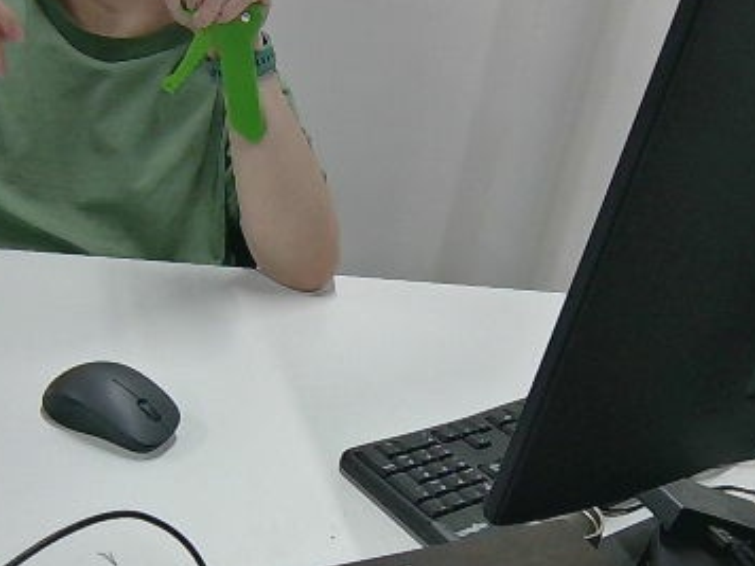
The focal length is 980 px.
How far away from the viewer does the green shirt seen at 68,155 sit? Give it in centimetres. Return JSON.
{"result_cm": 101.2}
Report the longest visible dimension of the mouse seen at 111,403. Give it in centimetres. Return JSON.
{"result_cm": 9.9}
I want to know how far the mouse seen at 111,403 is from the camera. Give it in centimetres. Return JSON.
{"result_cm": 73.3}
